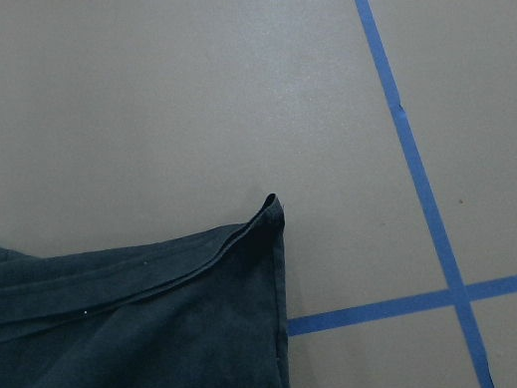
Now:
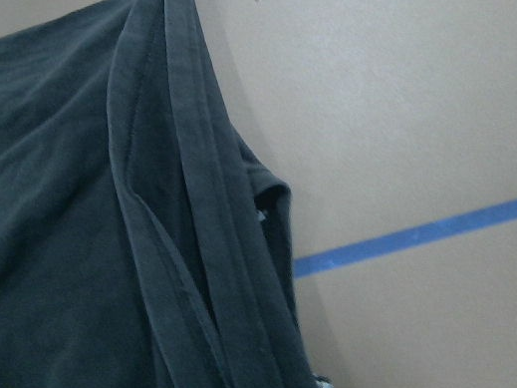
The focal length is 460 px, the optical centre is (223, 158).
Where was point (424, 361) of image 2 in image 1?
out of view
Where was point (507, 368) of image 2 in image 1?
out of view
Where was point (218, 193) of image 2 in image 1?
out of view
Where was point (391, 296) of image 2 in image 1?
out of view
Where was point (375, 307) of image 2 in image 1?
out of view
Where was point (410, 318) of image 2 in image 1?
out of view
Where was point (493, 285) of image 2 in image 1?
out of view
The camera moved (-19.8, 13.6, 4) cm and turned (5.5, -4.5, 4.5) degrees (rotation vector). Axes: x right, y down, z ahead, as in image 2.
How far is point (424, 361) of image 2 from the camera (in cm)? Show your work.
In image 1: out of view, so can't triangulate
Depth ≈ 21.9 cm
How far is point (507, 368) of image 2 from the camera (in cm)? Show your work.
In image 1: out of view, so can't triangulate
Depth ≈ 21.2 cm
